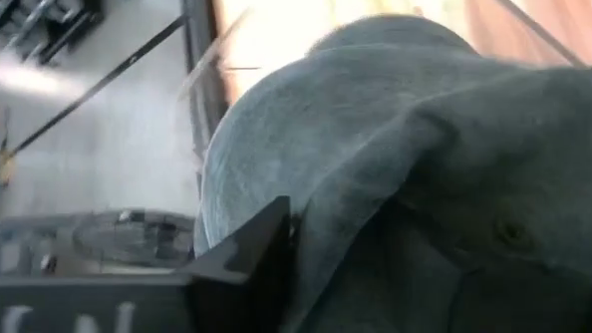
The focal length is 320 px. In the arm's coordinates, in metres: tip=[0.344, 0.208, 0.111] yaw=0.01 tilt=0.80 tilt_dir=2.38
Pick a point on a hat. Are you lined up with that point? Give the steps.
Hat: pixel (414, 173)
Spot straight below the gripper: (336, 212)
Offset right in the image ≈ 0.030 m
Offset up in the image ≈ 0.010 m
Image right, in the arm's axes = (cos(yaw), sin(yaw)) = (cos(0.01), sin(0.01)) = (1.000, 0.010)
Image up, in the arm's axes = (-sin(yaw), cos(yaw)) = (-0.010, 1.000)
Move = offset right · image right + offset up · image up = 0.030 · (1.000, 0.010) + 0.010 · (-0.010, 1.000) = (0.030, 0.010) m
New position = tip + move = (0.344, 0.208) + (0.030, 0.010) = (0.374, 0.218) m
Distance to move = √(0.030² + 0.010²) = 0.032 m
Lined up (within 0.02 m)? 0.032 ≥ 0.02, so no
